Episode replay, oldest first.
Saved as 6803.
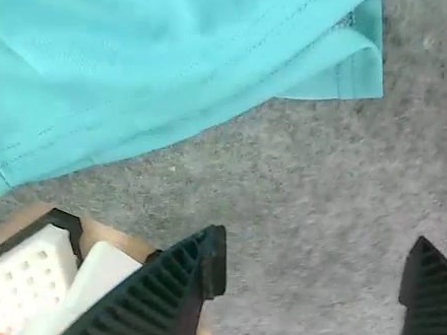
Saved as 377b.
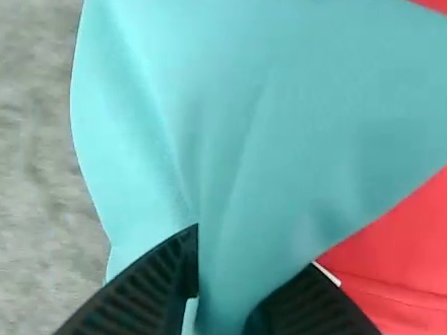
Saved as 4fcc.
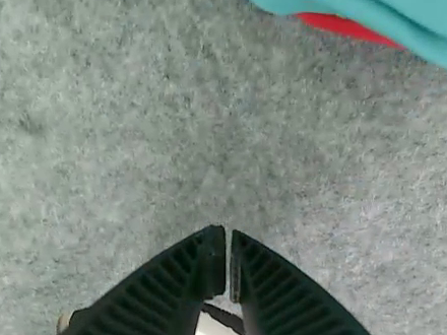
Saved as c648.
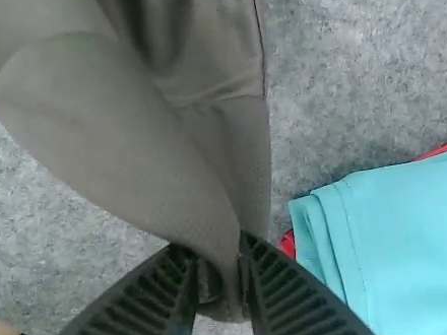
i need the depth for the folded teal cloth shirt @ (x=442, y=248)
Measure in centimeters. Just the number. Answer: 25.9
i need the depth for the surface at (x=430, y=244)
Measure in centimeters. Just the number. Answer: 25.7
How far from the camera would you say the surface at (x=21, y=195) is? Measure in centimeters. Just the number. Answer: 25.1
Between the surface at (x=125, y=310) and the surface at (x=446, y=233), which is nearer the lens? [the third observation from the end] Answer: surface at (x=125, y=310)
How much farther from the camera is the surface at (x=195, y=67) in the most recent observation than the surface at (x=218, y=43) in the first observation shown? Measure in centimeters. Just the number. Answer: 3.5
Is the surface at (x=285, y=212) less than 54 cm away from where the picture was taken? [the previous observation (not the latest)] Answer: Yes.
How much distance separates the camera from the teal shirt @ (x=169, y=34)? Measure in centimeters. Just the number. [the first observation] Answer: 18.9
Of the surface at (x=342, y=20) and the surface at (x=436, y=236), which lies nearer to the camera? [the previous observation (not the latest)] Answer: surface at (x=342, y=20)
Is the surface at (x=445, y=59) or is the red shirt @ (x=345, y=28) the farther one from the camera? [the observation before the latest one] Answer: red shirt @ (x=345, y=28)
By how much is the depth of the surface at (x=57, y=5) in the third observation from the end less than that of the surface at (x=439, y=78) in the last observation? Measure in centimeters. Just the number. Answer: 6.3
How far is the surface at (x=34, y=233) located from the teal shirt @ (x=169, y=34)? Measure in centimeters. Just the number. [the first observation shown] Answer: 11.7
